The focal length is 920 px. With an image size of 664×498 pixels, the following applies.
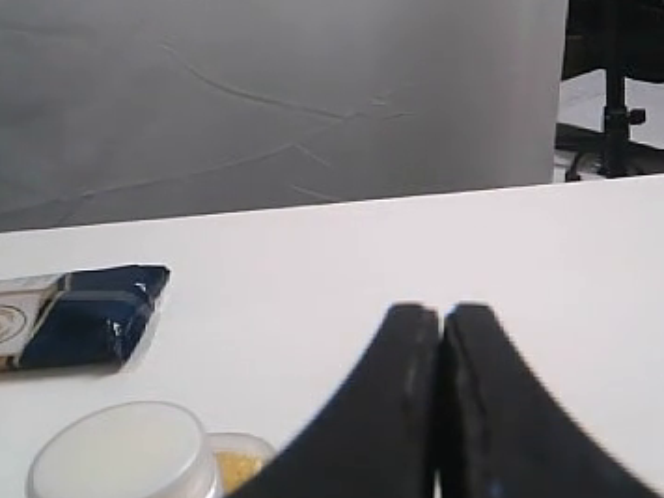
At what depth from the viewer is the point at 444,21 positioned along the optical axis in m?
1.006

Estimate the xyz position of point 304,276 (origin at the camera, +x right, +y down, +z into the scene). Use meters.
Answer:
(-0.019, 0.020, 0.664)

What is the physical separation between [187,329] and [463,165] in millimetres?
545

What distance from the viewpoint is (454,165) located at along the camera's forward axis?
109.0 cm

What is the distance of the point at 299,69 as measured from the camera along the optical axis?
3.534ft

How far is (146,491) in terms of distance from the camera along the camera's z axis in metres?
0.227

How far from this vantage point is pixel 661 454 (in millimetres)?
450

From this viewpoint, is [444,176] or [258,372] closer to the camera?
[258,372]

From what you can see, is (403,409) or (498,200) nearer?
(403,409)

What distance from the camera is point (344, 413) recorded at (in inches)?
3.53

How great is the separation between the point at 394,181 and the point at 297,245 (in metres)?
0.444

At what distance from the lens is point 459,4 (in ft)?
3.250

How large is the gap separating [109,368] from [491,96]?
1.935ft

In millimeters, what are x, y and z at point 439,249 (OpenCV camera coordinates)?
(79, 0, 673)

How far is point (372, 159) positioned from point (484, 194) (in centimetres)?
38.7

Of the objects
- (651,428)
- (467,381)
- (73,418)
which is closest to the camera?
(467,381)

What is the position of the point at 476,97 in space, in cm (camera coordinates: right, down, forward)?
(16.5, -17.3, 103.6)

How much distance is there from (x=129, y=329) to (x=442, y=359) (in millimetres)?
529

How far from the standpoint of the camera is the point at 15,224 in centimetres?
116.4

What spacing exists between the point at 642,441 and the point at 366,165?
708 mm

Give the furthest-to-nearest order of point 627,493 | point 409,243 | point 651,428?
point 409,243
point 651,428
point 627,493

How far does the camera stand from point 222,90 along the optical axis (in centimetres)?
109.6

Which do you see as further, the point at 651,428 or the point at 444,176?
the point at 444,176
